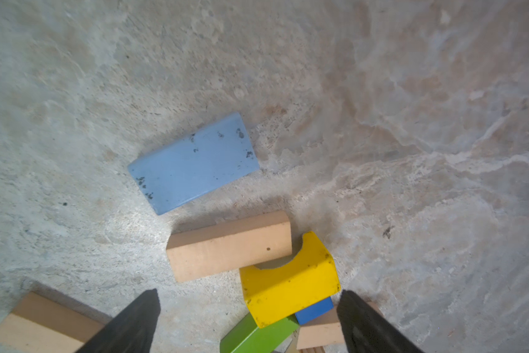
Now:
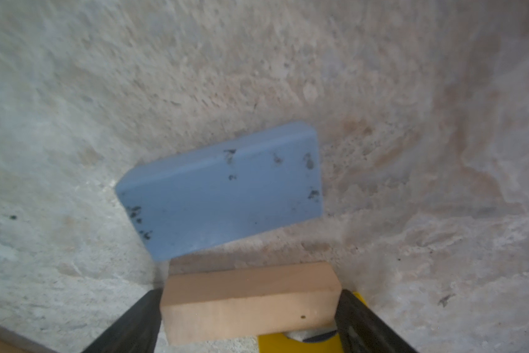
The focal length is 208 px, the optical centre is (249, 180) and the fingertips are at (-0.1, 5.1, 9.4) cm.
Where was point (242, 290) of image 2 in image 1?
[221, 233]
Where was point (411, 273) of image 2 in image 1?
[351, 211]
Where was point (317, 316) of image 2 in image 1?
[279, 248]
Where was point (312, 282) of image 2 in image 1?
[269, 221]
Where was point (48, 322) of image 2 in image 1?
[90, 284]
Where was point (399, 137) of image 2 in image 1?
[306, 111]
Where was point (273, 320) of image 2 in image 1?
[247, 254]
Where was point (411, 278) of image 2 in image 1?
[353, 216]
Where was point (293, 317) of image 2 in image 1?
[261, 249]
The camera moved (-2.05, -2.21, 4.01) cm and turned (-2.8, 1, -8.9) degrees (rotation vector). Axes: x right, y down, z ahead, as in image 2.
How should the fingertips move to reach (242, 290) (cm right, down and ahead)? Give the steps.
Match in image 1: (221, 233)
Lens distortion: small
Without the rotation = (221, 233) rotated by (2.8, -1, 8.9) degrees = (211, 217)
Parallax in y = 217 - 290 = -73 px
Pixels from centre = 217 - 180 = 37 px
Depth = (focal length · move down - pixels from centre · move ahead) / parallax = (208 · (-2.21) - 37 · 4.01) / (-73) = (-459.68 - 148.37) / (-73) = -608.05 / (-73) = 8.3 cm
Right of the camera ≈ -0.3 cm
Down from the camera ≈ 4.1 cm
From the fingertips = (right, down, depth) - fingertips = (-0.3, 4.1, 8.3) - (-0.1, 5.1, 9.4) = (-0.2, -1.0, -1.1) cm
Between the fingers? maybe
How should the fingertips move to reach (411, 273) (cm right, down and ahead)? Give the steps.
Match in image 1: (351, 211)
Lens distortion: small
Without the rotation = (351, 211) rotated by (2.8, -1, 8.9) degrees = (341, 215)
Parallax in x = 341 - 411 = -70 px
Pixels from centre = 341 - 249 = 92 px
Depth = (focal length · move right - pixels from centre · move ahead) / parallax = (208 · (-2.05) - 92 · 4.01) / (-70) = (-426.4 - 368.92) / (-70) = -795.32 / (-70) = 11.4 cm
Right of the camera ≈ 8.9 cm
Down from the camera ≈ 4.7 cm
From the fingertips = (right, down, depth) - fingertips = (8.9, 4.7, 11.4) - (-0.1, 5.1, 9.4) = (9.0, -0.4, 2.0) cm
Between the fingers? no
